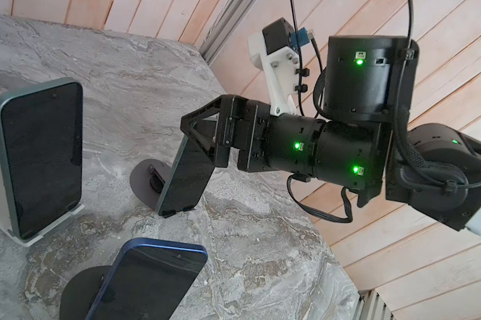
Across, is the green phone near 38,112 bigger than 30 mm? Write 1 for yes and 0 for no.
1
